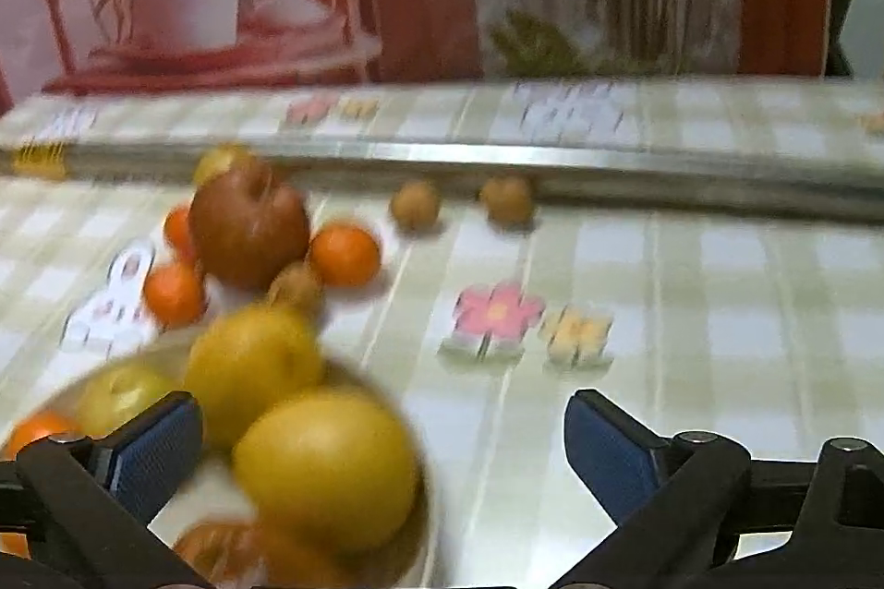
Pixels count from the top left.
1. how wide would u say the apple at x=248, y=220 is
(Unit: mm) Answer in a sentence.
Side to side, the width of the apple at x=248, y=220 is about 63 mm.
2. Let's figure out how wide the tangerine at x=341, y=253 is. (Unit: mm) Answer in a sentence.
The tangerine at x=341, y=253 is roughly 37 mm across.
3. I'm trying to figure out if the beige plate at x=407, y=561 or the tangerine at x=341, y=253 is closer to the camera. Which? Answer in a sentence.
In the comparison between the beige plate at x=407, y=561 and the tangerine at x=341, y=253, the closer to the camera is the beige plate.
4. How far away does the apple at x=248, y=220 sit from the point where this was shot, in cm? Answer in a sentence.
The apple at x=248, y=220 appears at a camera distance of 34.9 cm.
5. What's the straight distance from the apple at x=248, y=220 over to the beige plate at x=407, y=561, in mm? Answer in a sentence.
The beige plate at x=407, y=561 lies at a distance from the apple at x=248, y=220 of about 194 mm.
